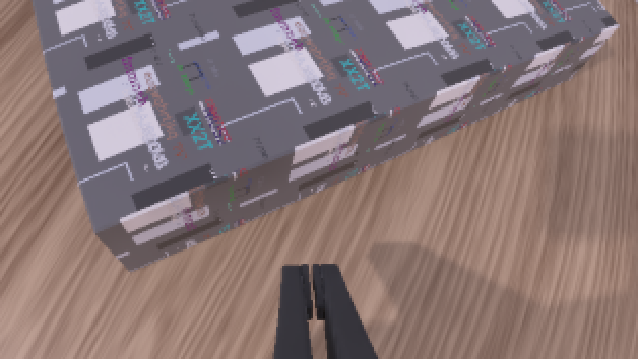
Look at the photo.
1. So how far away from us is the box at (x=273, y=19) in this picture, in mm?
148 millimetres
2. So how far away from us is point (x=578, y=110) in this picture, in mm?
216 millimetres
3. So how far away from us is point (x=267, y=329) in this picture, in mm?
153 millimetres
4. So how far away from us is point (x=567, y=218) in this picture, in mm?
189 millimetres
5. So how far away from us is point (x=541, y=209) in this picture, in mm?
189 millimetres
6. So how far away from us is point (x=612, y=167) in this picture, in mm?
206 millimetres
